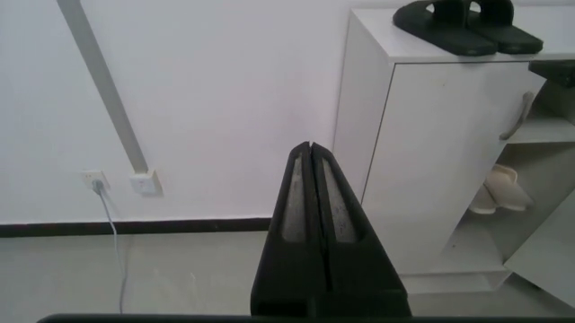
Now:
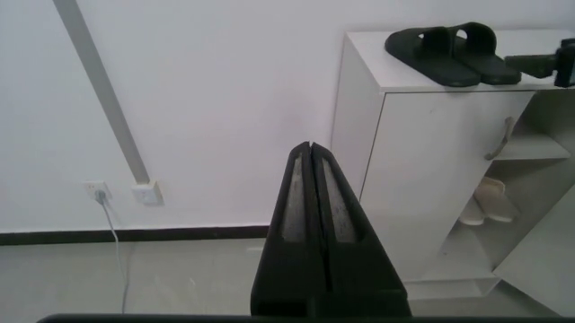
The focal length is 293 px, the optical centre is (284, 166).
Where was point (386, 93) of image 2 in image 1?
[396, 64]
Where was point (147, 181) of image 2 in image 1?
[146, 170]
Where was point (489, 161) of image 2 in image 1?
[503, 143]
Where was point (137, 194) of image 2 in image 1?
[135, 183]
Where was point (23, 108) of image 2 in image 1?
[16, 92]
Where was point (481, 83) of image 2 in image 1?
[498, 53]
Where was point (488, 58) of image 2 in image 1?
[505, 29]
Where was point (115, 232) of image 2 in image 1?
[113, 224]
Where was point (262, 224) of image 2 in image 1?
[264, 216]
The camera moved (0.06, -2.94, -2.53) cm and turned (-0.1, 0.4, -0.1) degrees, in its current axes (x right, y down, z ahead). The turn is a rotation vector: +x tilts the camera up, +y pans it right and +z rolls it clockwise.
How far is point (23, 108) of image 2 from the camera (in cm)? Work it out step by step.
Match in image 1: (16, 92)
Lens distortion: small
Without the rotation = (16, 92) rotated by (0.1, -0.4, 0.1) degrees = (12, 91)
Shift in y = 91 - 108 = -17 px
Pixels from centre = 91 - 166 = -75 px
Depth = (focal length · move down - pixels from centre · move ahead) / shift = (293 · (-2.94) - (-75) · (-2.53)) / (-17) = (-861.42 - 189.75) / (-17) = -1051.17 / (-17) = 61.8 cm
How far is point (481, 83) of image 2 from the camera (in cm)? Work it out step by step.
Match in image 1: (498, 53)
Lens distortion: small
Without the rotation = (498, 53) rotated by (0.1, -0.4, 0.1) degrees = (495, 53)
Shift in y = 53 - 83 = -30 px
Pixels from centre = 53 - 166 = -113 px
Depth = (focal length · move down - pixels from centre · move ahead) / shift = (293 · (-2.94) - (-113) · (-2.53)) / (-30) = (-861.42 - 285.89) / (-30) = -1147.31 / (-30) = 38.2 cm
